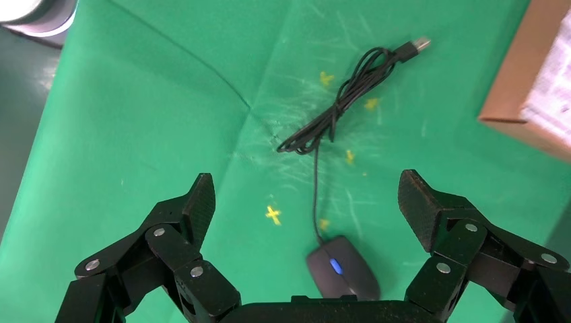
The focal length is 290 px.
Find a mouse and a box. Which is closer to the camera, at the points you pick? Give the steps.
Mouse: at (339, 269), depth ≈ 32.6 cm
Box: at (530, 60), depth ≈ 29.3 cm
Compare the depths: 29.3 < 32.6
Closer to the camera: box
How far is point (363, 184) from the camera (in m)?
0.324
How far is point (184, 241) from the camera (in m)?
0.094
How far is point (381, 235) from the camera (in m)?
0.345
